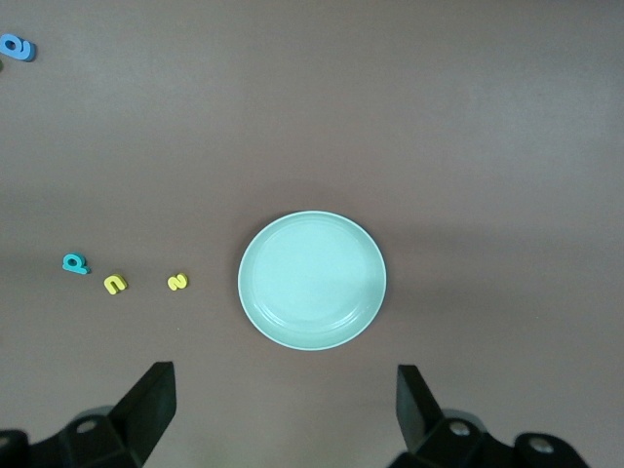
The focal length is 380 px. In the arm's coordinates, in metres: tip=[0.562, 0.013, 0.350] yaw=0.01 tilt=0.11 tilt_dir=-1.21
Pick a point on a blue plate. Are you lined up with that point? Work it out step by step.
Blue plate: at (313, 268)
Spot straight below the gripper: (293, 224)
Offset right in the image ~ 0.025 m
Offset up in the image ~ -0.064 m
Image right, in the arm's axes = (cos(yaw), sin(yaw)) = (cos(0.01), sin(0.01)) = (1.000, 0.010)
Image up, in the arm's axes = (-sin(yaw), cos(yaw)) = (-0.010, 1.000)
Move = offset right * image right + offset up * image up = 0.025 * (1.000, 0.010) + (-0.064) * (-0.010, 1.000) = (0.026, -0.064) m
New position = tip + move = (0.562, 0.013) + (0.026, -0.064) = (0.588, -0.051) m
Length of the move = sqrt(0.026**2 + (-0.064)**2) = 0.069 m
Lined up (within 0.02 m)? 0.069 >= 0.02, so no
